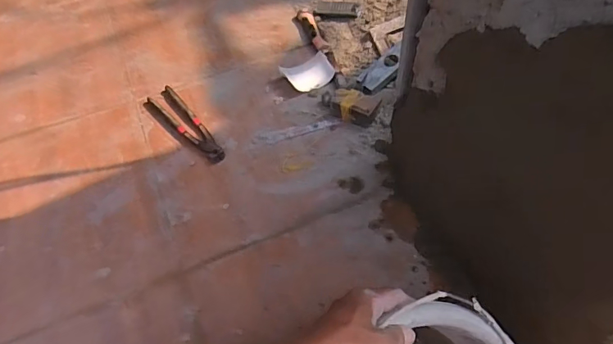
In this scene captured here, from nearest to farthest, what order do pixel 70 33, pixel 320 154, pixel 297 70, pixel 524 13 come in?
pixel 524 13 → pixel 320 154 → pixel 297 70 → pixel 70 33

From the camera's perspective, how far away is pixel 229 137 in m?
0.821

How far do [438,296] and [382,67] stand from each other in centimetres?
55.9

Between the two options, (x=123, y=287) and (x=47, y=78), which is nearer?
(x=123, y=287)

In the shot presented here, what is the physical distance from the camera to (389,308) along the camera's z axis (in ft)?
1.309

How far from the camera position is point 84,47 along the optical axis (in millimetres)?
959

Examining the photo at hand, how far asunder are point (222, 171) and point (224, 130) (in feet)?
0.289

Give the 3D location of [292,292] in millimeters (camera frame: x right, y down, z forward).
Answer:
(-19, 173, 660)

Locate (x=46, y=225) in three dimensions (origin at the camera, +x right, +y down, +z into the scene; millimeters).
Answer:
(-406, 84, 719)

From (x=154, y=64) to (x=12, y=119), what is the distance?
27.8 centimetres

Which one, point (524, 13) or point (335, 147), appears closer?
point (524, 13)

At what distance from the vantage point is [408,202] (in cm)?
72.4

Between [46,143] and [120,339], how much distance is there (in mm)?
399

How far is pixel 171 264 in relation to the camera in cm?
69.0

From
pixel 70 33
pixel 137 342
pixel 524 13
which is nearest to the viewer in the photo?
pixel 524 13

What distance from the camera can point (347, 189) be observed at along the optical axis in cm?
74.6

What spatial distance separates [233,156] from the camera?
31.51 inches

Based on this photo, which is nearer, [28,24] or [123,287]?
[123,287]

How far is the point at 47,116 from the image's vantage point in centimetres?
86.6

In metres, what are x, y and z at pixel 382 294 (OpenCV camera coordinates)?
(0.066, 0.106, 0.399)

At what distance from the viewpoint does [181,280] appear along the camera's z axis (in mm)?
674

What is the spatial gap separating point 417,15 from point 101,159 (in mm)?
577

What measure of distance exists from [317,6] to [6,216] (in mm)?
711
